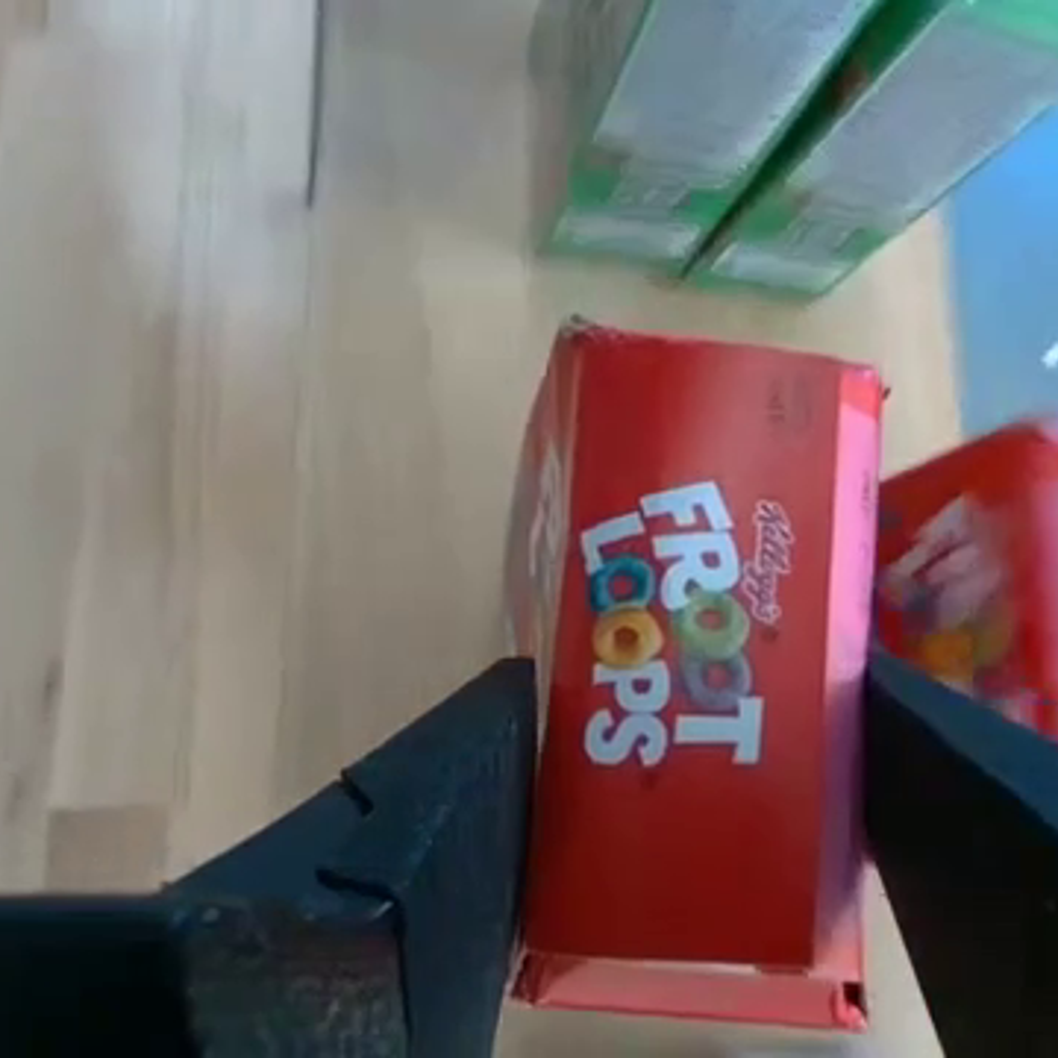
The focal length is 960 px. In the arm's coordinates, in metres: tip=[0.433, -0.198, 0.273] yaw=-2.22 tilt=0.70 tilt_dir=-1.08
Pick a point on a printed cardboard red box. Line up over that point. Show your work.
Printed cardboard red box: pixel (703, 721)
Going straight down, the gripper lands at: (707, 691)
Error right in the picture ≈ -0.007 m
Error up in the picture ≈ -0.004 m
Picture right, in the arm's axes = (cos(yaw), sin(yaw)) = (cos(-2.22), sin(-2.22)) = (-0.605, -0.797)
Picture up, in the arm's axes = (-sin(yaw), cos(yaw)) = (0.797, -0.605)
Move = error right * picture right + error up * picture up = -0.007 * (-0.605, -0.797) + (-0.004) * (0.797, -0.605) = (0.001, 0.008) m
Goal = tip + move = (0.433, -0.198) + (0.001, 0.008) = (0.434, -0.190) m
Length of the move = sqrt(0.001^2 + 0.008^2) = 0.008 m
Lined up before the move (within 0.02 m)? 0.008 < 0.02, so yes
